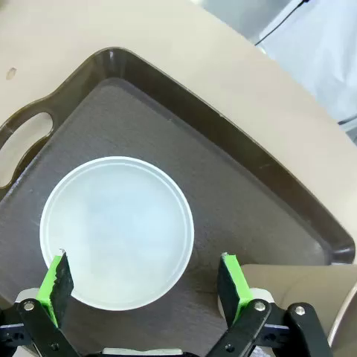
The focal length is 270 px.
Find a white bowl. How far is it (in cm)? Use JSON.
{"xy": [116, 231], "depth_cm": 21.3}
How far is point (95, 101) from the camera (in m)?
0.260
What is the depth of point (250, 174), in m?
0.273
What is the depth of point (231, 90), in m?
0.289
